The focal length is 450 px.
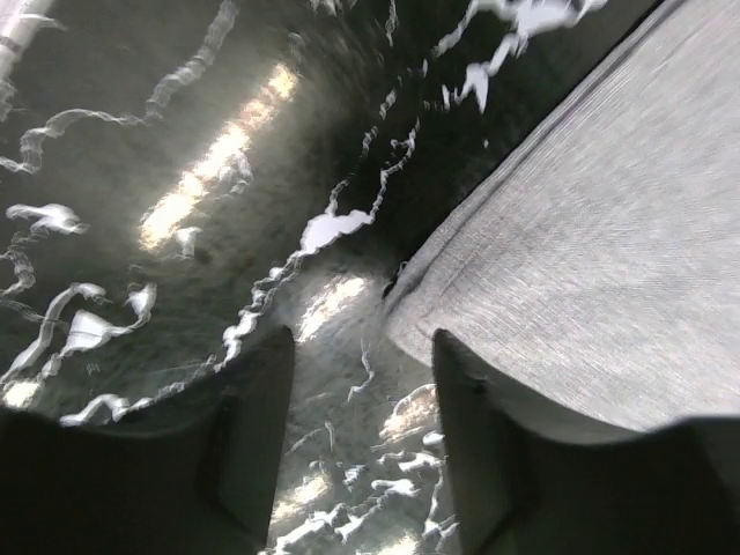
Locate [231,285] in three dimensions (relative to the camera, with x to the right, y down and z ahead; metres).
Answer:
(-0.054, 0.001, 0.174)

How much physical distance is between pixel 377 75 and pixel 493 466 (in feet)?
0.393

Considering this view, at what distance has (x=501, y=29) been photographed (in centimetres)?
13.8

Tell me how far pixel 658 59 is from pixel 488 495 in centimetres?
14.5

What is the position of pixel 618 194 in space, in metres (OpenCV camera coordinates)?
(0.088, -0.031, 0.160)

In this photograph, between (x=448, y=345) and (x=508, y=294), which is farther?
(x=508, y=294)

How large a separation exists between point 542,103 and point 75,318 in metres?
0.193

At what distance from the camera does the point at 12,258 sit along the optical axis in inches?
6.63

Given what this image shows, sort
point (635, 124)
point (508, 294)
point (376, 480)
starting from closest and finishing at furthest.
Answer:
point (635, 124) < point (508, 294) < point (376, 480)

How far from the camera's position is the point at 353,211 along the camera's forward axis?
16.2 centimetres

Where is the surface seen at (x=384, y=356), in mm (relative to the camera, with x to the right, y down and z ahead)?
(5, 31, 188)

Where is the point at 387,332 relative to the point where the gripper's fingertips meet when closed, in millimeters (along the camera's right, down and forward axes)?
(8, 1, 34)

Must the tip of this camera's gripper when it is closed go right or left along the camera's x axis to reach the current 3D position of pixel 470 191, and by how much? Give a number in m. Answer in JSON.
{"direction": "right", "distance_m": 0.037}

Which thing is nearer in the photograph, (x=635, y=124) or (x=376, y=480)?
(x=635, y=124)

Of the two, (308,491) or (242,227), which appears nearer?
(242,227)

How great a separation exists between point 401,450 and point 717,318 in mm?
145

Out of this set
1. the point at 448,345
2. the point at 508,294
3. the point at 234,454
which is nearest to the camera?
the point at 234,454

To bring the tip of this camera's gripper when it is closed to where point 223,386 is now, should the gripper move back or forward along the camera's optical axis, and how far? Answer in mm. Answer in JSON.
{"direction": "back", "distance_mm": 58}

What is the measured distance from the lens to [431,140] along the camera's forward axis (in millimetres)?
152

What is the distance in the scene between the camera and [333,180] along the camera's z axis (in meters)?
0.157

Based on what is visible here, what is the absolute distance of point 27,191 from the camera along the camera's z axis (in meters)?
0.158

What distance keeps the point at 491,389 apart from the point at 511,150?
0.093 m

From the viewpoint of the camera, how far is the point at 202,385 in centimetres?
9.3

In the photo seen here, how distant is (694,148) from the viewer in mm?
154

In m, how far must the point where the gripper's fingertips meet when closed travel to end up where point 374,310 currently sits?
0.031

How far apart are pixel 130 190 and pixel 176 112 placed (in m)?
0.033

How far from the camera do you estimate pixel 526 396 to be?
9.1 centimetres
